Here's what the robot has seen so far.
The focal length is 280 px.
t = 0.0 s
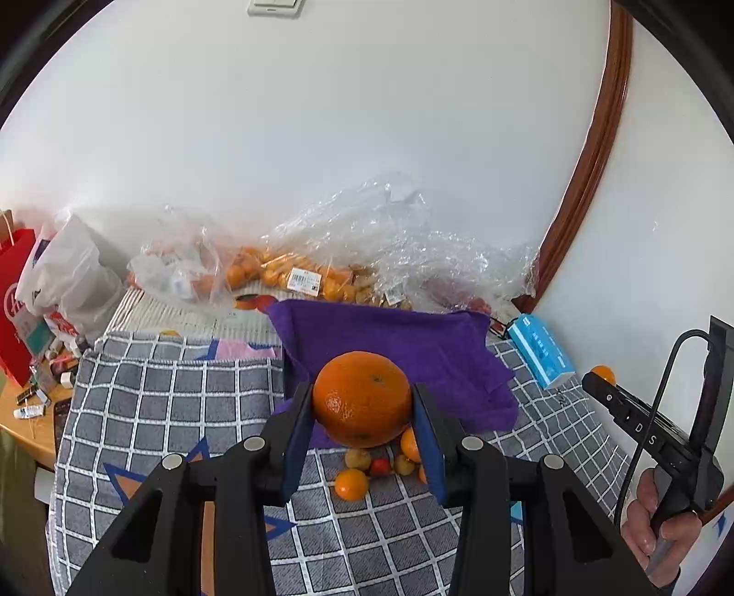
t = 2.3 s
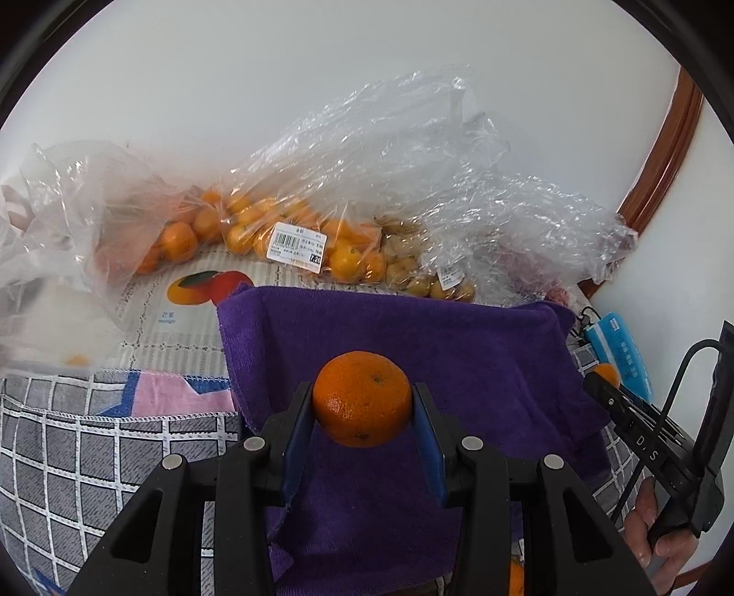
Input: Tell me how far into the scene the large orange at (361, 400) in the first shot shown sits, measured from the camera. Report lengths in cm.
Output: ~10.0cm
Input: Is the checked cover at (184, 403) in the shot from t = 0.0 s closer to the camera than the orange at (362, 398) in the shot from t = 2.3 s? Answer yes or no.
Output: no
